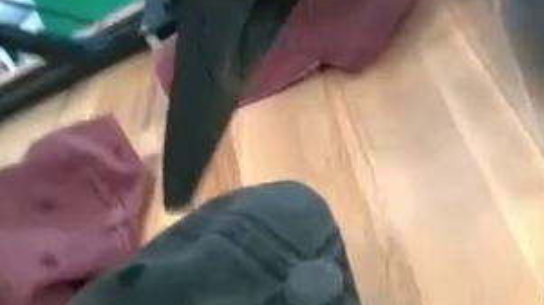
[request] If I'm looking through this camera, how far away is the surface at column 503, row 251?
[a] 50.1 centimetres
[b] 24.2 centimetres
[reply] [b] 24.2 centimetres
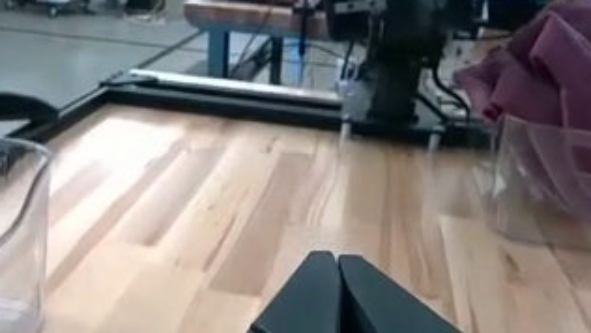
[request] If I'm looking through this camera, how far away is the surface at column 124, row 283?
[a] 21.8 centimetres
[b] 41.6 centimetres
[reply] [b] 41.6 centimetres
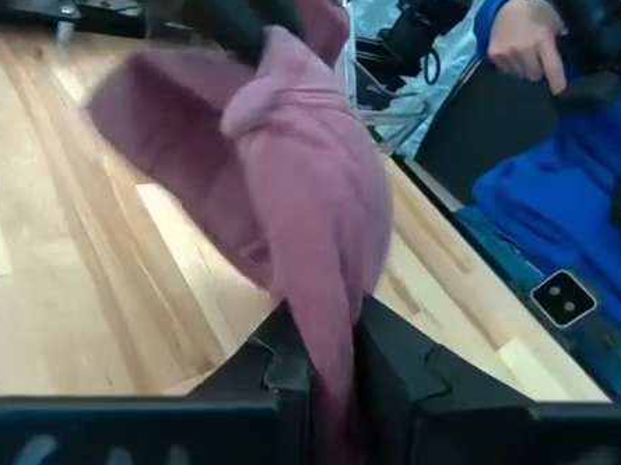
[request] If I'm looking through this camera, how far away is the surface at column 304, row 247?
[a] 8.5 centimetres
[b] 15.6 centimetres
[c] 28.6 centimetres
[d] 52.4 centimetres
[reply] [a] 8.5 centimetres
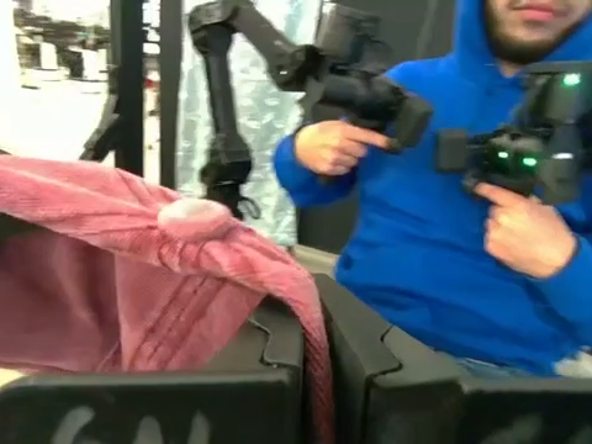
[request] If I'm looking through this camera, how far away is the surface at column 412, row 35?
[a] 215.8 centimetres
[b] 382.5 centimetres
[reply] [a] 215.8 centimetres
